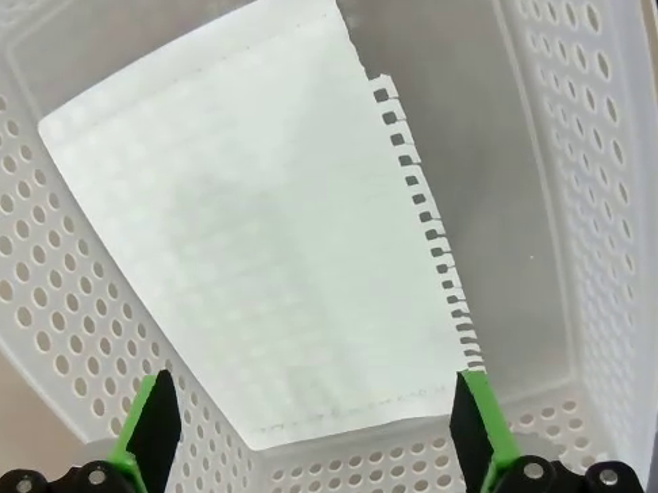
Operator: Let me know whether the point at column 524, row 41 is farther from the camera than 90 mm.
Robot: Yep
Operator: Is the point at column 249, row 216 at less than 410 mm from the camera?
Robot: Yep
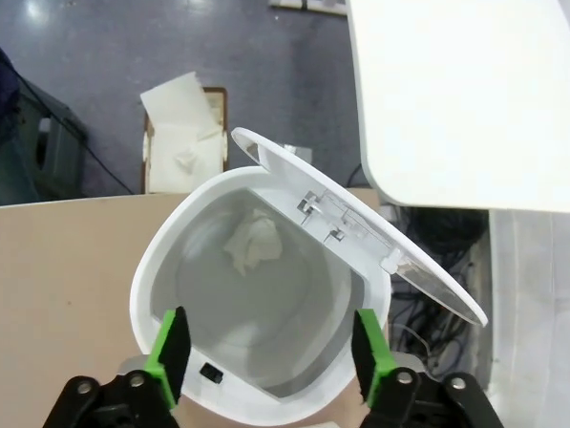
Operator: Let me know whether the open brown box located at column 184, row 141 is farther from the camera than 700 mm.
Robot: Yep
Operator: Is the round white bin located at column 148, row 284 at less than 70 mm from the camera?
Robot: Nope
